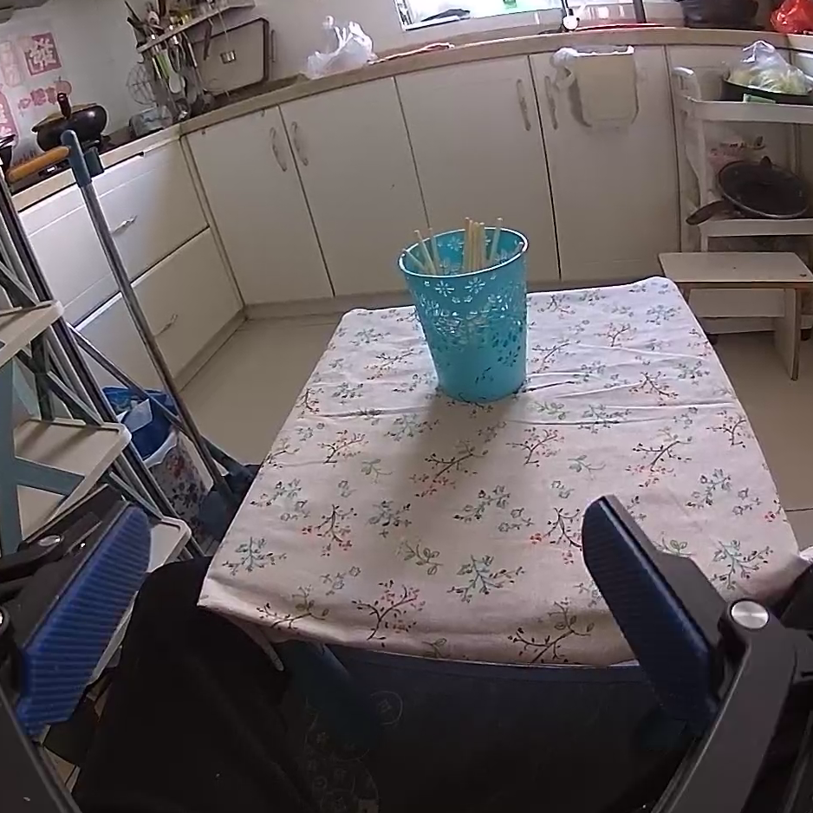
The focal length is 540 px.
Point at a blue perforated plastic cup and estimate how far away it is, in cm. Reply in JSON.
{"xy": [471, 315], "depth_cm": 51.7}
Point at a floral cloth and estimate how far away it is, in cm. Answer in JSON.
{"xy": [408, 519], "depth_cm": 46.1}
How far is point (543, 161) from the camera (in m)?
1.342
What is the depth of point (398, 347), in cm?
72.0
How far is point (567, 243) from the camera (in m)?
1.452
